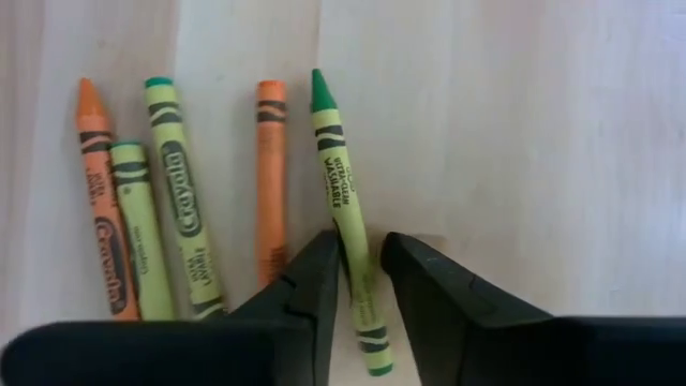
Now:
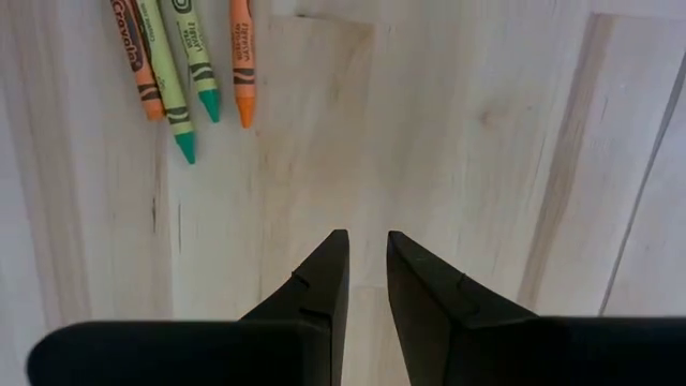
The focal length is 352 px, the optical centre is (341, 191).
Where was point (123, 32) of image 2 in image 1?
[106, 263]
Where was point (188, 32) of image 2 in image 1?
[193, 261]
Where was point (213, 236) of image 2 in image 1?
out of view
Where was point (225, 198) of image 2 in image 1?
out of view
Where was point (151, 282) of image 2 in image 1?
out of view
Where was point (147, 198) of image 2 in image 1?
out of view
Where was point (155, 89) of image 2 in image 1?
hidden
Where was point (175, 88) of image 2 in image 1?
hidden
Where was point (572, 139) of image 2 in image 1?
out of view
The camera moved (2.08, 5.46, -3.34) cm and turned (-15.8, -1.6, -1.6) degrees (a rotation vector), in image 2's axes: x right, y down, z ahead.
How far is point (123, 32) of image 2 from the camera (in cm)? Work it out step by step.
Match in image 1: (106, 263)
Lens distortion: small
Corrected for the turn = (106, 263) rotated by (15.8, 1.6, 1.6) degrees = (123, 158)
Disparity in y = 158 − 32 = 126 px
Pixels from centre = 158 − 191 = -33 px
Depth = (focal length × move down − pixels from centre × move ahead) / disparity = (352 × 5.46 − (-33) × (-3.34)) / 126 = (1921.92 − 110.22) / 126 = 1811.7 / 126 = 14.4 cm
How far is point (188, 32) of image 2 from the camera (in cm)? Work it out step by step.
Match in image 1: (193, 261)
Lens distortion: small
Corrected for the turn = (193, 261) rotated by (15.8, 1.6, 1.6) degrees = (206, 159)
Disparity in y = 159 − 32 = 127 px
Pixels from centre = 159 − 191 = -32 px
Depth = (focal length × move down − pixels from centre × move ahead) / disparity = (352 × 5.46 − (-32) × (-3.34)) / 127 = (1921.92 − 106.88) / 127 = 1815.04 / 127 = 14.3 cm
